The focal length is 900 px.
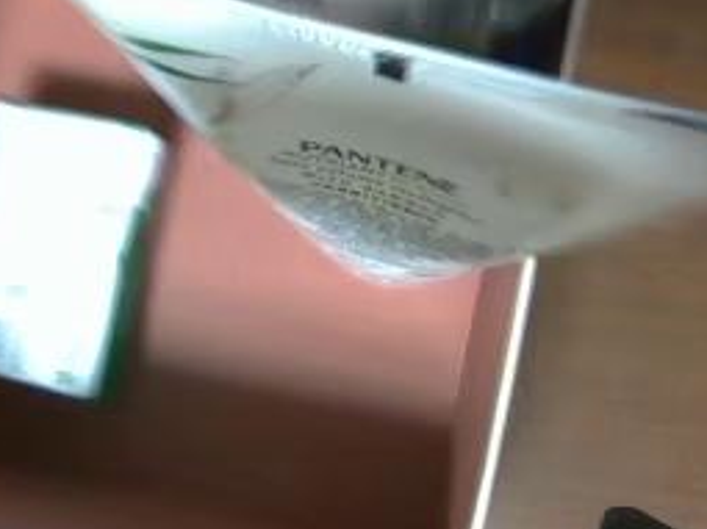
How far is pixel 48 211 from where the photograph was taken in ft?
0.89

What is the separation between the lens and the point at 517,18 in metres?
0.20

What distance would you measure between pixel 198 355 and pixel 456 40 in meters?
0.14

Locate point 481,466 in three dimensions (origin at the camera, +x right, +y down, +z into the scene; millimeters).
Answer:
(26, 45, 210)

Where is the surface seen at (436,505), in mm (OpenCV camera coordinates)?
(23, 74, 288)

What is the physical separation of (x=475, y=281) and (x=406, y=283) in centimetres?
2.1

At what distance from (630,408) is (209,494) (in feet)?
0.43

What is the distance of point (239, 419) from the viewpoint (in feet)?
0.96

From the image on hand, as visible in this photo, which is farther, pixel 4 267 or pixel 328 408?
pixel 328 408

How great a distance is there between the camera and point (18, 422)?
29.5cm

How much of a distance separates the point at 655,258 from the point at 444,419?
7.8 cm

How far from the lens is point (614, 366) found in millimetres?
290

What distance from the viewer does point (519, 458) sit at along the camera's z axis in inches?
11.46

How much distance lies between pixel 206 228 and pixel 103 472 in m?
0.09

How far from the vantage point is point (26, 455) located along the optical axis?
29.4 cm

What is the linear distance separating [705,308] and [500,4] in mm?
136

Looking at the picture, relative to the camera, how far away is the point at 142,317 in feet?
0.97

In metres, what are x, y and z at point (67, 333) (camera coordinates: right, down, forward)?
(-0.088, 0.022, 0.267)

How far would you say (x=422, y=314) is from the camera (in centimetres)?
29.1
